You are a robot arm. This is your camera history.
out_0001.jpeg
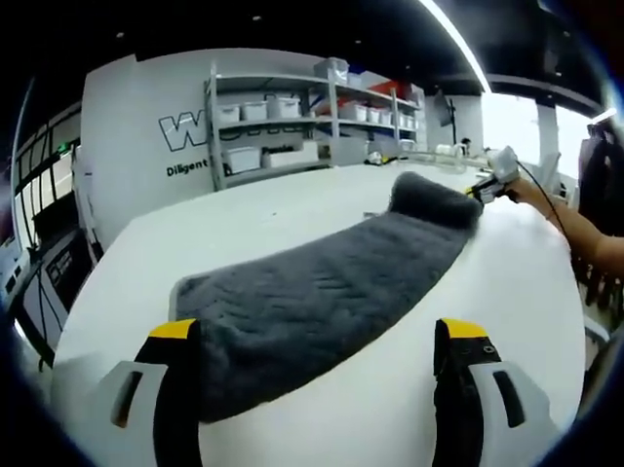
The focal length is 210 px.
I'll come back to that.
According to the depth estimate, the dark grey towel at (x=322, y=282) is 20.7 cm from the camera.
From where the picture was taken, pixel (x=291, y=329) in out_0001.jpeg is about 15.0 cm away.
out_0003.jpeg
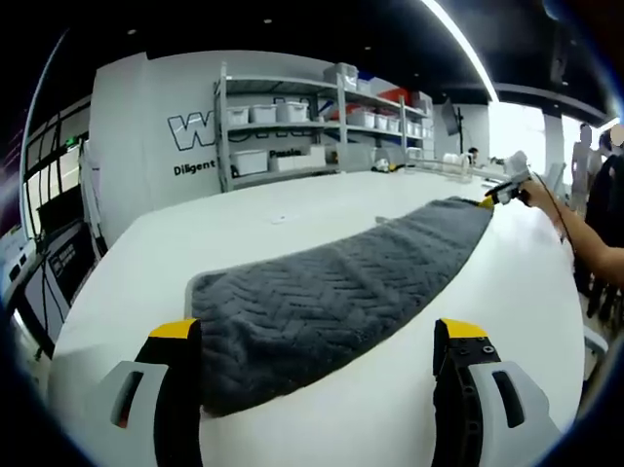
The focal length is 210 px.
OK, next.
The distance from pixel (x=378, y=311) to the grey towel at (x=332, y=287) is 5.7 cm.
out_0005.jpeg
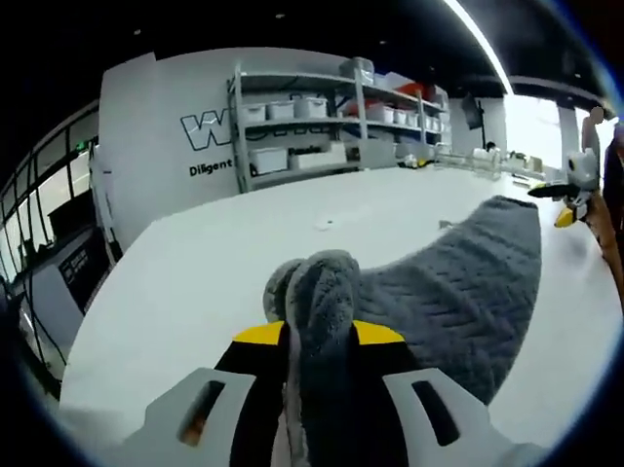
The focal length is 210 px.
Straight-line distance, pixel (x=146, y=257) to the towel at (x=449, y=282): 52.1 cm.
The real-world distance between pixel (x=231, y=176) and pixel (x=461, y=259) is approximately 251.7 cm.
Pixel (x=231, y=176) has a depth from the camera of 229.7 cm.
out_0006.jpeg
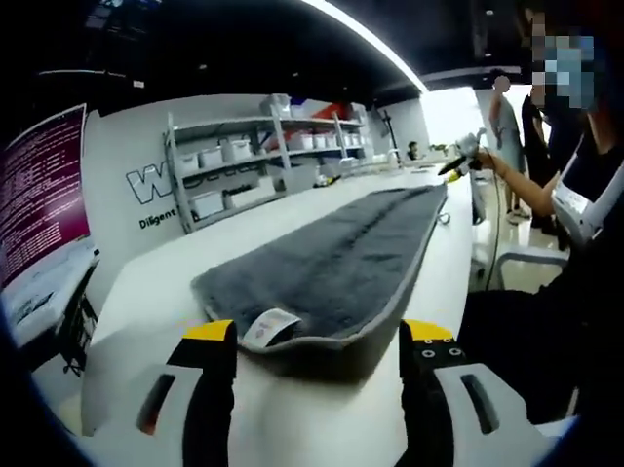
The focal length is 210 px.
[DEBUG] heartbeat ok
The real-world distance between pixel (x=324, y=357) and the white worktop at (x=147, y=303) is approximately 36.2 cm.
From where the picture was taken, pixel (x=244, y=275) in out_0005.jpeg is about 25.0 cm away.
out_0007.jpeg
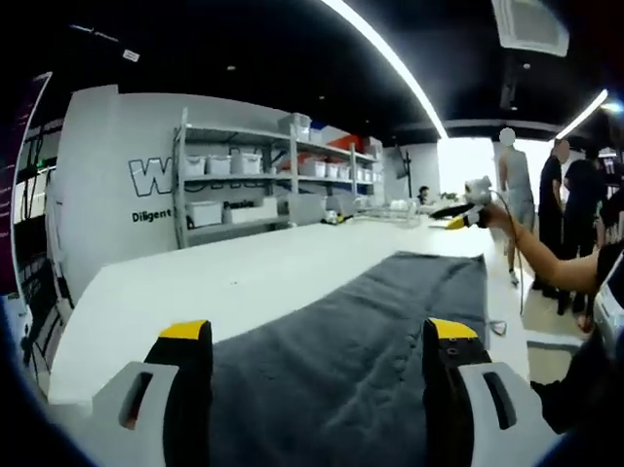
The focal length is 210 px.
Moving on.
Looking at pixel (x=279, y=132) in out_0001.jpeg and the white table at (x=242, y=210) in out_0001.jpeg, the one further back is pixel (x=279, y=132) in out_0001.jpeg.
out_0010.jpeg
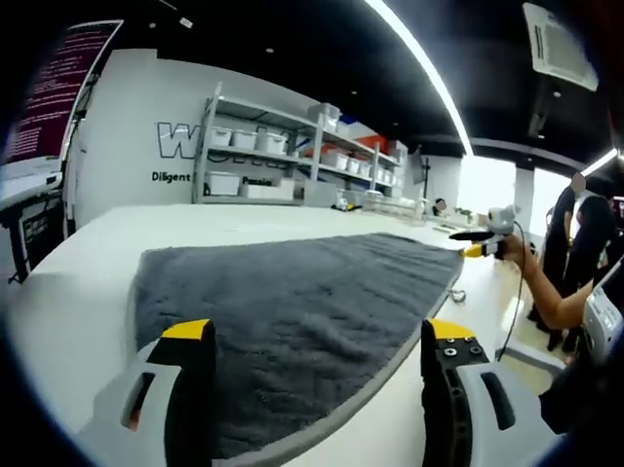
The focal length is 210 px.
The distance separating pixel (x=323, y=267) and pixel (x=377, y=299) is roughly 11.1 cm.
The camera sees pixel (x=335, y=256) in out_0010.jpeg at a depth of 38.5 cm.
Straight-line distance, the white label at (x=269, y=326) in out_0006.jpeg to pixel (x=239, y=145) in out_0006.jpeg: 258.7 cm.
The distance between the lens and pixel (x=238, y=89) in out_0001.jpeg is 200.4 cm.
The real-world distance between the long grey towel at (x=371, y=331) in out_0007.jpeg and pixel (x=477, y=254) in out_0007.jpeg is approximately 56.9 cm.
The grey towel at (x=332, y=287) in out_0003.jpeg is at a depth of 20.8 cm.
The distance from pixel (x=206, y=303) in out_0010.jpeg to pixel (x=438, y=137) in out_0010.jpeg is 599.0 cm.
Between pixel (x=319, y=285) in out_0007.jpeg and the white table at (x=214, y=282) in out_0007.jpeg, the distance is 26.9 cm.
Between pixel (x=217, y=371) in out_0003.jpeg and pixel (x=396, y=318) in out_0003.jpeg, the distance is 14.8 cm.
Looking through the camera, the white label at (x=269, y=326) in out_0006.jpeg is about 16.4 cm away.
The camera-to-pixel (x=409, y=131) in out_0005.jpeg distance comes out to 353.3 cm.
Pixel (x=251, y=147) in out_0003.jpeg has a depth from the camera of 245.8 cm.
